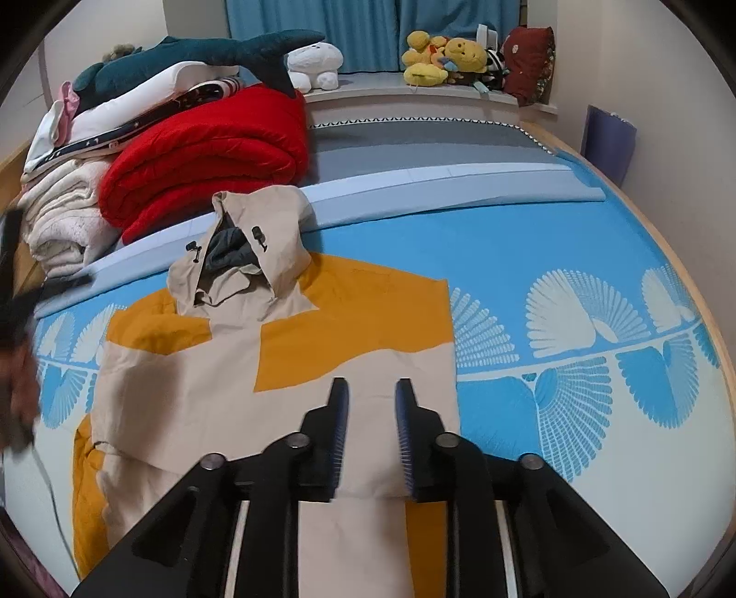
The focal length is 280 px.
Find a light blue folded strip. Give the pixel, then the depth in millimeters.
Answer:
(437, 183), 523 millimeters

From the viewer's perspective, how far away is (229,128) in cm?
42.3

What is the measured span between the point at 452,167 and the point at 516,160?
0.267 metres

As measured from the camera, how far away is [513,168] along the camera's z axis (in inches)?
22.03

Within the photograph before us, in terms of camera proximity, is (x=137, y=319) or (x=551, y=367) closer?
(x=551, y=367)

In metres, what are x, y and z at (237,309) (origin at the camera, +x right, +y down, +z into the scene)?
(-0.196, 0.000, 0.389)

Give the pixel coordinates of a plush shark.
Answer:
(207, 50)

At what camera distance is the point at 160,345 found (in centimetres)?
34.7

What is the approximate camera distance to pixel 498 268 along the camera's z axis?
1.324ft

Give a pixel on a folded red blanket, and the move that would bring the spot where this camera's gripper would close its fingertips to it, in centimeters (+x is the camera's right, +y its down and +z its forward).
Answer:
(207, 152), offset (-33.1, -35.7, 31.2)

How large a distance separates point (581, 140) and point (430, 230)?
0.898 meters

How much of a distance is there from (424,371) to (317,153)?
69.6cm

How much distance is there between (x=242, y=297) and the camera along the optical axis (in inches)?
15.75

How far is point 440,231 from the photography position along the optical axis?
1.527ft

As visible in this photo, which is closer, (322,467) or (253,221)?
(322,467)

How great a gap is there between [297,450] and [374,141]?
0.865 meters

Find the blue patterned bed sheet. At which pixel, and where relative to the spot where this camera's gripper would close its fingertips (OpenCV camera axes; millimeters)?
(574, 285), offset (332, -75, 241)

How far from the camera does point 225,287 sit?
1.332ft

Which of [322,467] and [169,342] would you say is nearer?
[322,467]

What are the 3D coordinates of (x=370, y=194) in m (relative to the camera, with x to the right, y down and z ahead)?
(0.003, -0.221, 0.515)

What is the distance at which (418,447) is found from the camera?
85mm
